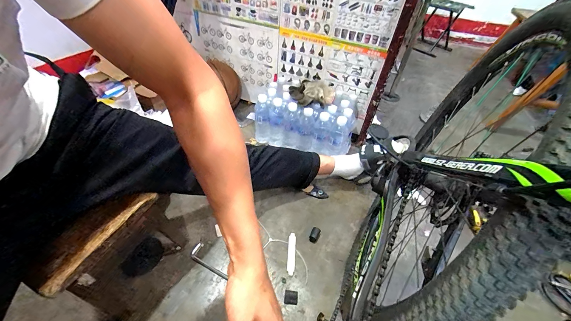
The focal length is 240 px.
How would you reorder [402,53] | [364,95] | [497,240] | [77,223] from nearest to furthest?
[497,240] < [77,223] < [364,95] < [402,53]

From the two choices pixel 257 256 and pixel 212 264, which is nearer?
pixel 257 256

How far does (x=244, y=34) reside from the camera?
1032mm

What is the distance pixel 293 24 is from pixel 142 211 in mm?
832

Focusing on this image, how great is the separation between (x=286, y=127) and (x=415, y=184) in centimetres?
55.4

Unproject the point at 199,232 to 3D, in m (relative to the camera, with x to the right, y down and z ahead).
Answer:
(-0.262, 0.220, 0.730)

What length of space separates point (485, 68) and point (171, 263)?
90.8cm

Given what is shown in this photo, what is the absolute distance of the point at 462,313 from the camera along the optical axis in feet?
0.70

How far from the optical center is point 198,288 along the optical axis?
626 millimetres

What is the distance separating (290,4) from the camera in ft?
2.89

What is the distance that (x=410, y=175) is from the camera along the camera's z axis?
18.90 inches

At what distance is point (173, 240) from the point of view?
0.62m

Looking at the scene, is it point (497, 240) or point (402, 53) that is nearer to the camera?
point (497, 240)

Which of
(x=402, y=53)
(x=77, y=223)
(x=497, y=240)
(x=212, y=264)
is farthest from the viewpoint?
(x=402, y=53)

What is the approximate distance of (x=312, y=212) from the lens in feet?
2.68

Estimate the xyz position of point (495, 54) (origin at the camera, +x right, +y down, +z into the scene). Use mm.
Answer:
(442, -222, 507)

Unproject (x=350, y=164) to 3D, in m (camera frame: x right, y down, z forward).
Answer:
(0.225, 0.015, 0.836)

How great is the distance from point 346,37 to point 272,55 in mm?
319

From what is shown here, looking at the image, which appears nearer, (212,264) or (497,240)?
(497,240)

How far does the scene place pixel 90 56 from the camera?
103.2 centimetres

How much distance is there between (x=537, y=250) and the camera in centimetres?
18.4

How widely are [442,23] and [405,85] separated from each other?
125.3 centimetres

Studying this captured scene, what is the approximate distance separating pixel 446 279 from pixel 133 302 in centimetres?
67.6
